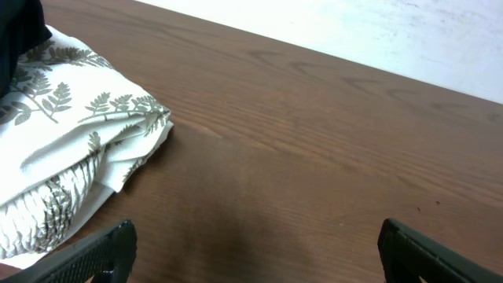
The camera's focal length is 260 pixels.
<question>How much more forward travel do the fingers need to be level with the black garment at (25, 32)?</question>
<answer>0.101 meters</answer>
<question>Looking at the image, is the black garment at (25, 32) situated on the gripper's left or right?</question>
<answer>left</answer>
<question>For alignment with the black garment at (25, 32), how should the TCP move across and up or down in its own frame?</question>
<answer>left: 0.142 meters, up: 0.064 meters</answer>
